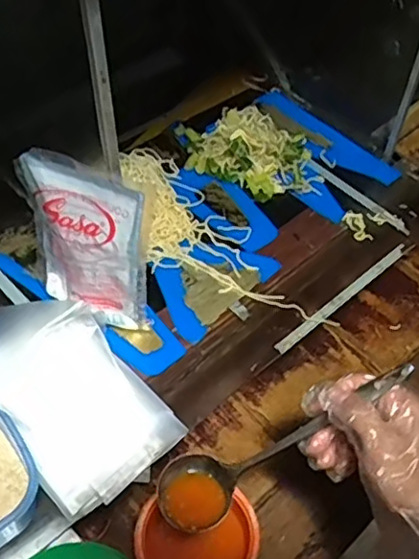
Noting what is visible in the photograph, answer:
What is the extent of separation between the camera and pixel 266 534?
0.609 metres

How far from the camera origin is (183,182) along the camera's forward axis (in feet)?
2.350

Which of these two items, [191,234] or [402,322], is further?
[402,322]

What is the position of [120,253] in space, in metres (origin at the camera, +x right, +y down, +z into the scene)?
(-0.073, -0.021, 0.511)

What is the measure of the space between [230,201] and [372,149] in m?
0.213

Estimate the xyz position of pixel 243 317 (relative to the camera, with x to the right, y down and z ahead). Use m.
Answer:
(0.033, 0.038, 0.603)

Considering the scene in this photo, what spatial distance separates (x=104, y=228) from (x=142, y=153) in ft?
0.750

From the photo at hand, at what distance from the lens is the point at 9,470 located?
47.4 cm

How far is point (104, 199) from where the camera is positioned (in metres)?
0.499

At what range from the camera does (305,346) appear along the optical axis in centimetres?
73.9

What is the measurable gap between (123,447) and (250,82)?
551mm

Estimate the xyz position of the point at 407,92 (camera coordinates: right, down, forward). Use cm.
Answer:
(22.6, -21.3, 69.7)

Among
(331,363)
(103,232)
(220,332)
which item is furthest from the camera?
(331,363)

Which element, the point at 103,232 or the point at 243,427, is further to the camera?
the point at 243,427

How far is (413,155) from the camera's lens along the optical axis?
0.761 m

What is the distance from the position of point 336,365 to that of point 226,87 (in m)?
0.411

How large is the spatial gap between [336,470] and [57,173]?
32.2cm

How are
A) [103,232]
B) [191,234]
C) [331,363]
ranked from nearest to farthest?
[103,232], [191,234], [331,363]

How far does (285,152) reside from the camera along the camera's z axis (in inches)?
28.69

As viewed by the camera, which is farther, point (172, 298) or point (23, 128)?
point (23, 128)

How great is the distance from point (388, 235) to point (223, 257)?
19.6 cm

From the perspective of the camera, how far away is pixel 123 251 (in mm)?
508

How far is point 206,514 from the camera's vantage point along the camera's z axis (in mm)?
492
